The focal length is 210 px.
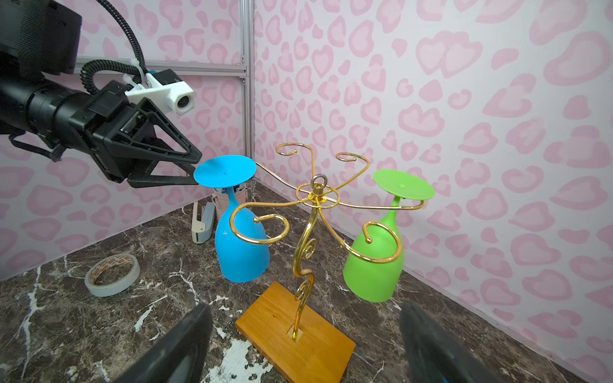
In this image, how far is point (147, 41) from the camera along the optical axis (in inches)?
21.52

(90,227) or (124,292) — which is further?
(90,227)

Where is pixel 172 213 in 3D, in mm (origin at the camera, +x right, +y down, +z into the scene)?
(-426, 63, 690)

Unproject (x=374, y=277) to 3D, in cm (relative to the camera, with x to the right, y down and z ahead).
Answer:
(9.7, 11.1, 29.9)

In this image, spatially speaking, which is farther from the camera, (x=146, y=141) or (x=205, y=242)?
(x=205, y=242)

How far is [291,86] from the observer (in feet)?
2.300

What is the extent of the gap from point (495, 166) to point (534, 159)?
57mm

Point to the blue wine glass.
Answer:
(240, 245)

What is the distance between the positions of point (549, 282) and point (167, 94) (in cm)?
77.9

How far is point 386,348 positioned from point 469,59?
1.877 ft

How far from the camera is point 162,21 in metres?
0.553

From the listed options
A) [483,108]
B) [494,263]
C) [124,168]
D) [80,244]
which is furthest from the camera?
[80,244]

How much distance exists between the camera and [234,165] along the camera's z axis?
0.280 metres

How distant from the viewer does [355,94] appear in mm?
586

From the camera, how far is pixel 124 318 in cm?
42.6

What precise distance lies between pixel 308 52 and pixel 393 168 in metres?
0.401

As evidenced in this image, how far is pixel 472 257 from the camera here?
1.737ft

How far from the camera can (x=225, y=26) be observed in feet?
2.206
